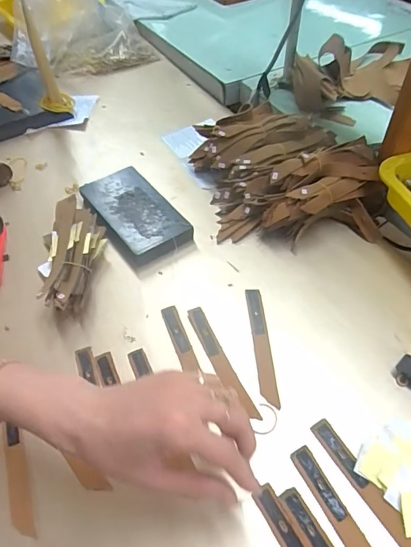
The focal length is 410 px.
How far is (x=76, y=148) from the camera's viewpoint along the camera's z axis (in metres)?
0.63

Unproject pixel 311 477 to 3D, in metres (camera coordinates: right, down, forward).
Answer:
(0.084, 0.162, 0.323)

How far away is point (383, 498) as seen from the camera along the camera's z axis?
31.1 cm

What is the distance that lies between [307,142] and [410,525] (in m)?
0.42

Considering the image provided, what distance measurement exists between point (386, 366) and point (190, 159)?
36.4 cm

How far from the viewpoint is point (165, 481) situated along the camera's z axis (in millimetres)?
266

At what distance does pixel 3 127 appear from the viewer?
2.102 feet

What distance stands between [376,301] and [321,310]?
59 millimetres

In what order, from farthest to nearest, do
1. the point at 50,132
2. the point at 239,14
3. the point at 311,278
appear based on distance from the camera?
the point at 239,14 > the point at 50,132 > the point at 311,278

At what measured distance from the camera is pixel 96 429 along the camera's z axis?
264mm

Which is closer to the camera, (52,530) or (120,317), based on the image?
(52,530)

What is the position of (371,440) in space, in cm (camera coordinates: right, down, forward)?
(13.7, 13.8, 33.5)

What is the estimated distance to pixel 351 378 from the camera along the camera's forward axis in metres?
0.38

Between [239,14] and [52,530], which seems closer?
[52,530]

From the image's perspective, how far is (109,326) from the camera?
16.57 inches

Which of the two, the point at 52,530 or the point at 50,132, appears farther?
the point at 50,132

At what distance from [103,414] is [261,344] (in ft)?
0.61

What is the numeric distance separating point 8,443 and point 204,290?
0.761 feet

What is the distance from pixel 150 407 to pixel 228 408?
51mm

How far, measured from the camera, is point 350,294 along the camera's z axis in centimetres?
43.4

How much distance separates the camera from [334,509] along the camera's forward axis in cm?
31.0

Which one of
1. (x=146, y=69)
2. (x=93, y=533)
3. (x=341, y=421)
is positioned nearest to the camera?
(x=93, y=533)

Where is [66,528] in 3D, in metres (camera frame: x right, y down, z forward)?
(-0.108, 0.198, 0.316)
